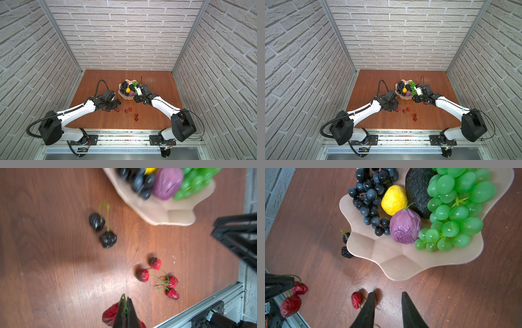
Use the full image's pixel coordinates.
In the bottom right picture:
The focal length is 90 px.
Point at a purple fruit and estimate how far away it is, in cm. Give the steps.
Location: (405, 227)
Edges: (390, 221), (420, 229)
Span in pixels = sqrt((420 - 390)**2 + (229 - 221)**2) = 31 px
True span ~ 5.3 cm
Distance from the camera = focal length * true span / span in pixels = 90 * 5.3 / 31 = 15.4 cm
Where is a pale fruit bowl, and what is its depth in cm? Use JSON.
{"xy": [401, 267], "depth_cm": 14.0}
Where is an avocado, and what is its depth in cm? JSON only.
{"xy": [417, 191], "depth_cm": 14.7}
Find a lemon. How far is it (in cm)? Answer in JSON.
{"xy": [394, 199], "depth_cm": 16.3}
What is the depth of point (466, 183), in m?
0.10
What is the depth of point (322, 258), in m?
0.28
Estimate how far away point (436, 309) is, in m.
0.16
